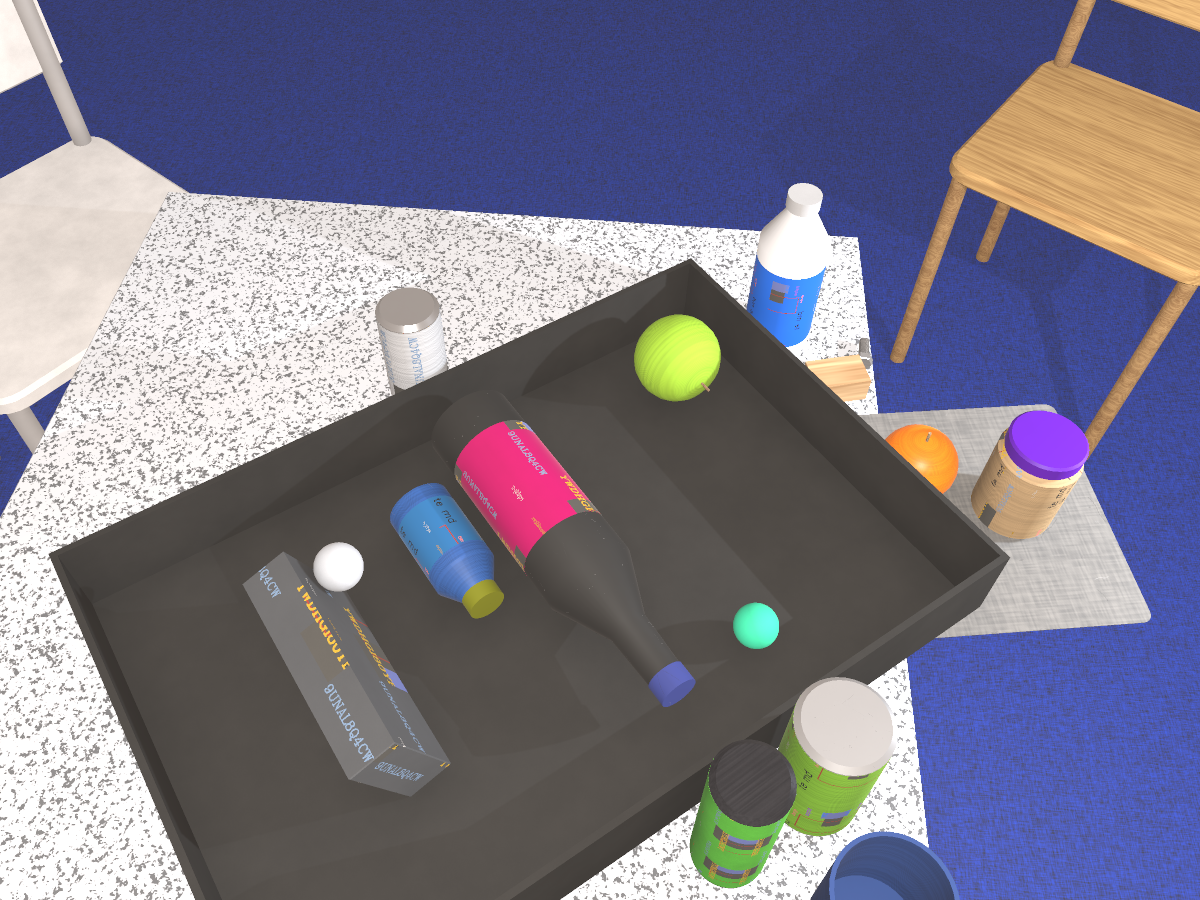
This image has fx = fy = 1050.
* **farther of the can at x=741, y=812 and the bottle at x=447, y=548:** the bottle
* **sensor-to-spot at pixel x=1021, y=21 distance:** 112.3 in
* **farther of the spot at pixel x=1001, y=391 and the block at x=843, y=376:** the spot at pixel x=1001, y=391
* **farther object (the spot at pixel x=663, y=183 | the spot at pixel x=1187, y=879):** the spot at pixel x=663, y=183
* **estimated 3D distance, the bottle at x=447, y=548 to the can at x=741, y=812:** 12.4 in
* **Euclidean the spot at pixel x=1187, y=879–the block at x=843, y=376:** 40.1 in
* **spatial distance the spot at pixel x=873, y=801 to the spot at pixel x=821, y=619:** 5.8 in
